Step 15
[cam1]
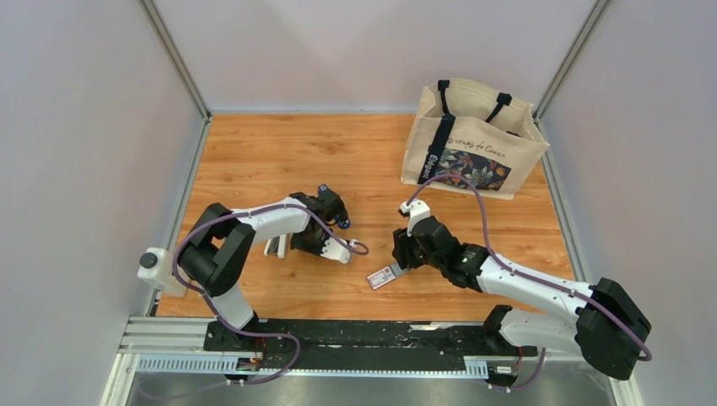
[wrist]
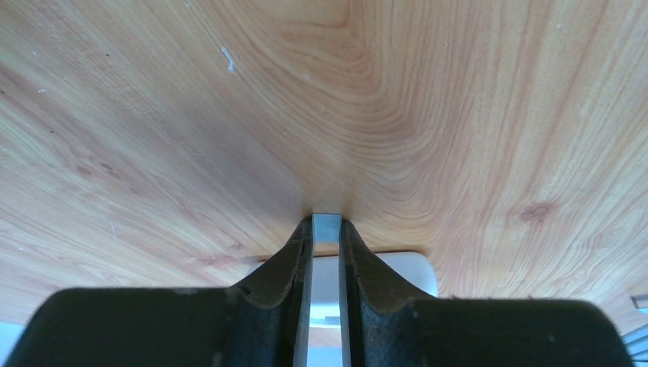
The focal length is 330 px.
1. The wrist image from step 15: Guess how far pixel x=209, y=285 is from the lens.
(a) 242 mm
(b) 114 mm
a
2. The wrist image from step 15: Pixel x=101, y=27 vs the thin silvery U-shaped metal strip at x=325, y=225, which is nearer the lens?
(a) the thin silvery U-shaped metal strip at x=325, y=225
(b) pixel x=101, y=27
b
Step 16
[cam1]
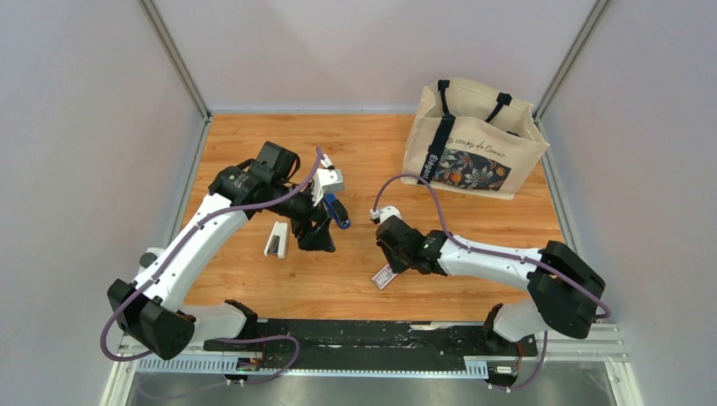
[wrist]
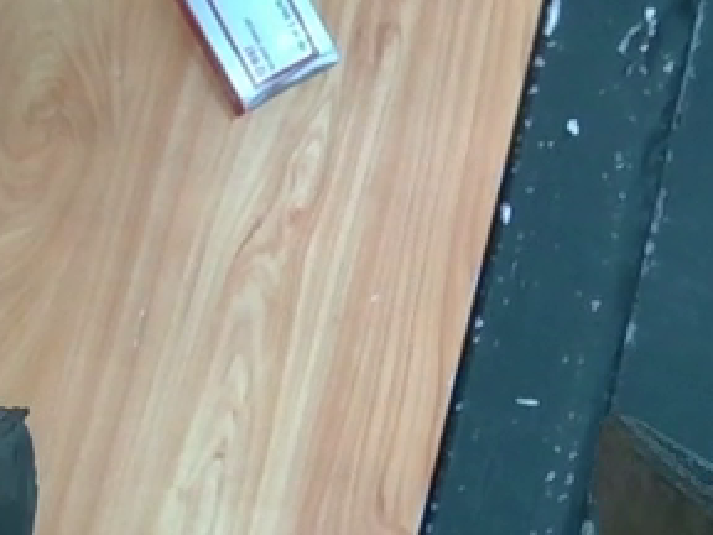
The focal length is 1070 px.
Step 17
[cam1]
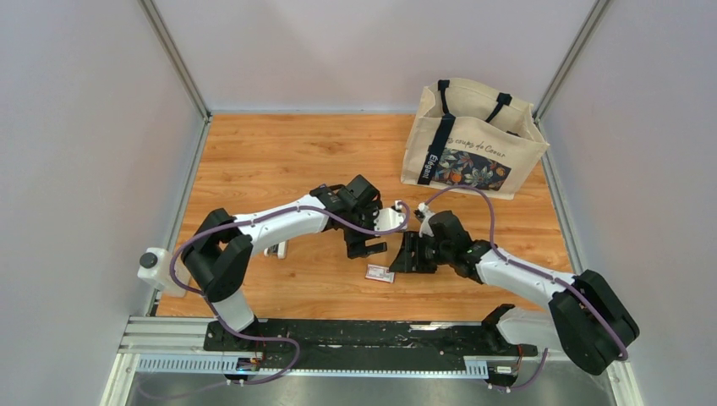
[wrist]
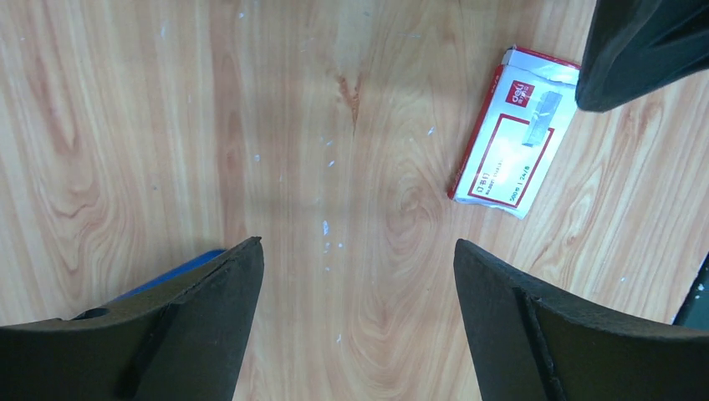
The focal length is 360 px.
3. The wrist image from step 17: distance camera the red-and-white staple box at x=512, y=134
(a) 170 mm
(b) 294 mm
a
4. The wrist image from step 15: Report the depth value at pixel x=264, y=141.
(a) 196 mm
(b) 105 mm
b
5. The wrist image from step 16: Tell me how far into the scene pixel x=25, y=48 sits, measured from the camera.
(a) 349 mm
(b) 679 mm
a
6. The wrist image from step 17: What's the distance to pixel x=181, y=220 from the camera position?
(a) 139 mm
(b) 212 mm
b
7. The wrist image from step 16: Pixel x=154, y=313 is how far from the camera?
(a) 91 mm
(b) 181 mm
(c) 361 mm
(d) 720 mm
c
